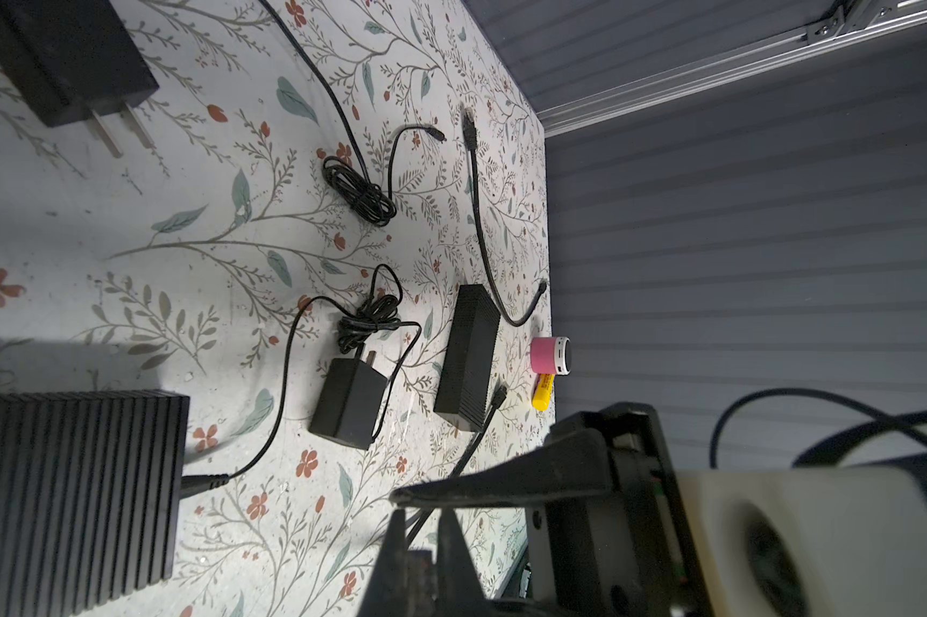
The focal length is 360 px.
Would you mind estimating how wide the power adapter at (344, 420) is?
about 1.5 in
